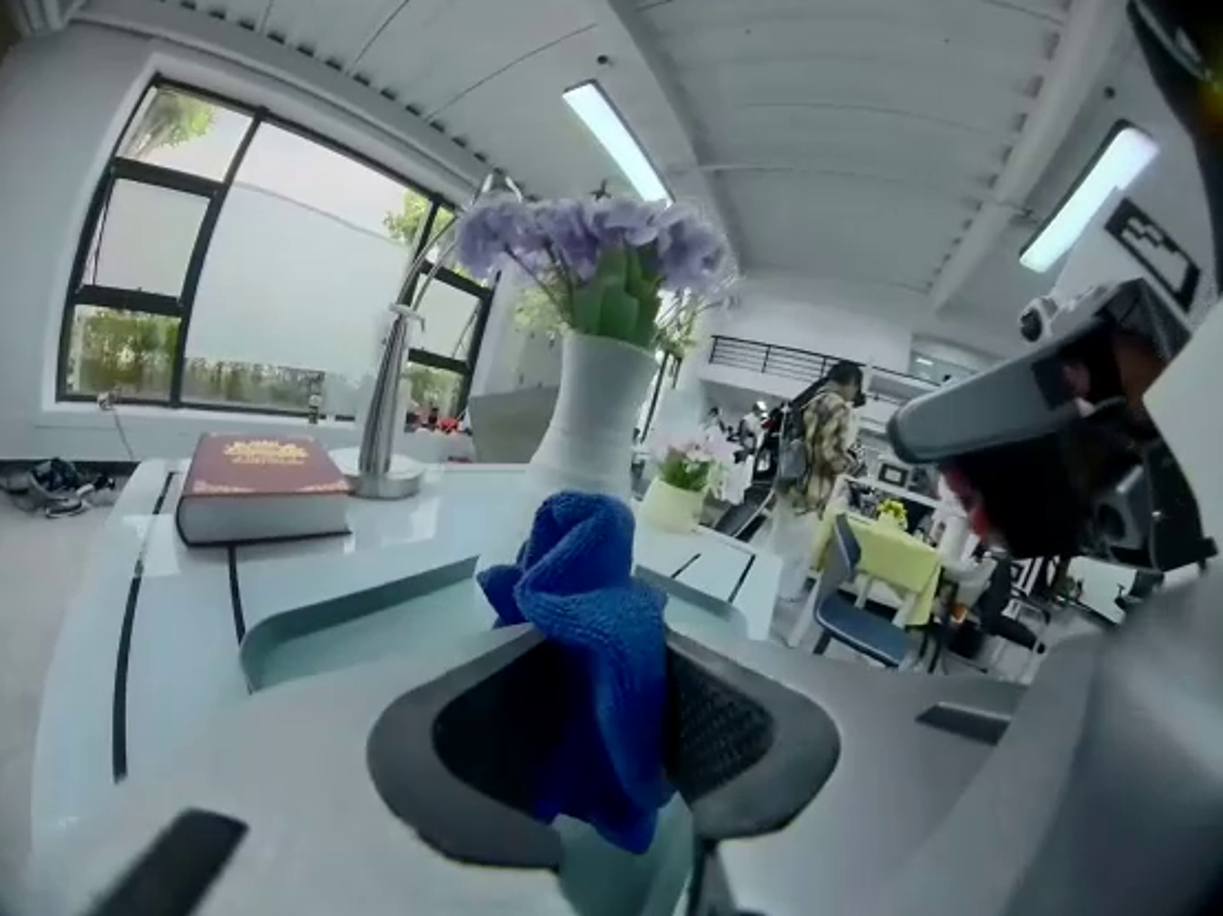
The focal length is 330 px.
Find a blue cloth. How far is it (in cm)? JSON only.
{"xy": [568, 583], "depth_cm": 8.6}
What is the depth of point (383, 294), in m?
2.426
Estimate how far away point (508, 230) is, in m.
0.143
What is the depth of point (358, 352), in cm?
242.5
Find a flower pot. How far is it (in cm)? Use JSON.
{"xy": [667, 508], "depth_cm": 57.5}
